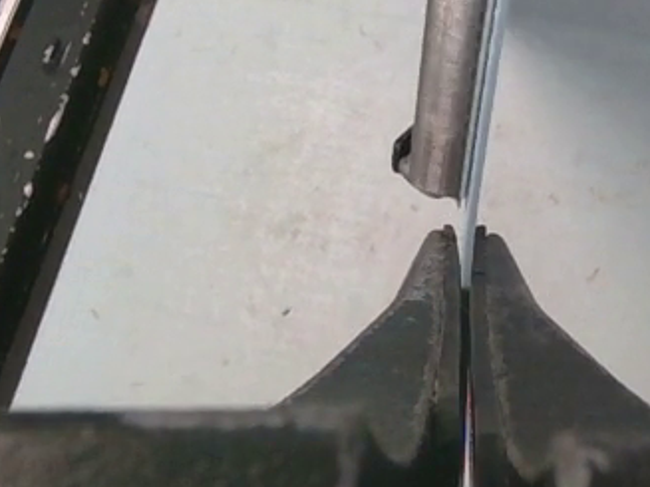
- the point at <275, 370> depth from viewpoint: 0.390 m.
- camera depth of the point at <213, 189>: 0.416 m.
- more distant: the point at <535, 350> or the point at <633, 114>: The point at <633, 114>.
